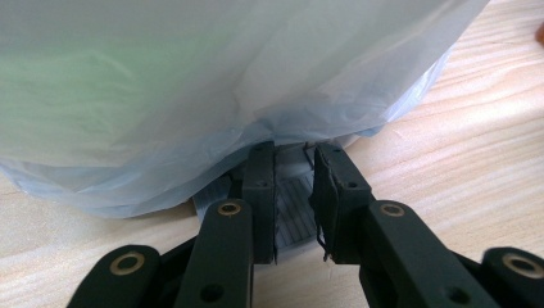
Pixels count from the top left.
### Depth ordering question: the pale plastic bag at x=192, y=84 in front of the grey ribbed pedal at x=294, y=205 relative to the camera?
yes

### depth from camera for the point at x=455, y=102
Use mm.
It's 168mm away.

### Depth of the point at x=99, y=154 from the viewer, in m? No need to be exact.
I'd estimate 0.08m.

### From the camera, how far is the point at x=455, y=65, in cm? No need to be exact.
It's 19cm away.

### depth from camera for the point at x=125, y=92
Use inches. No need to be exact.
The depth is 3in.

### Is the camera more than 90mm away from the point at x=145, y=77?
no

